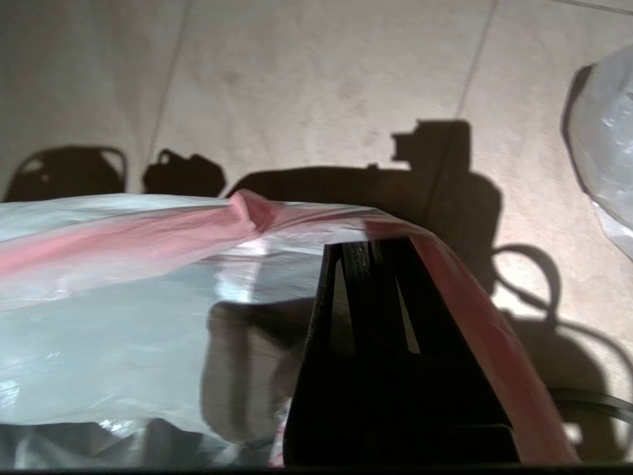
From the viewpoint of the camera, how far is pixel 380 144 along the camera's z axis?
39.6 centimetres

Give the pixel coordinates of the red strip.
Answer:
(469, 311)

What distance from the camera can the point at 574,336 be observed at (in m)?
0.37

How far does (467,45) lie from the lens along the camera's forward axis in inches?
14.52

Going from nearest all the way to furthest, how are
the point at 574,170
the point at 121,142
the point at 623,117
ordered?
the point at 623,117 < the point at 574,170 < the point at 121,142

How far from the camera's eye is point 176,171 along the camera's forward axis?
0.45 m

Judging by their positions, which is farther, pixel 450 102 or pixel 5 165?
pixel 5 165

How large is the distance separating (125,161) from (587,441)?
531 millimetres

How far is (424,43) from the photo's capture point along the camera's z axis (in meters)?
0.38

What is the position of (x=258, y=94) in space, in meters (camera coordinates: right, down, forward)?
(-0.057, -0.141, 0.421)

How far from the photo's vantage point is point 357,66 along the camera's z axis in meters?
0.39

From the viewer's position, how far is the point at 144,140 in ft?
1.50

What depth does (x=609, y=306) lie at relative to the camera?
0.36 meters

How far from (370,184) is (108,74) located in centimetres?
31.4

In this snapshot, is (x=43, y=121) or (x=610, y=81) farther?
(x=43, y=121)

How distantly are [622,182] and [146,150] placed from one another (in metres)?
0.44

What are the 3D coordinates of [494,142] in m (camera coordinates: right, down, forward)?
(0.160, -0.086, 0.374)

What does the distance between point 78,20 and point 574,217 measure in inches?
21.81
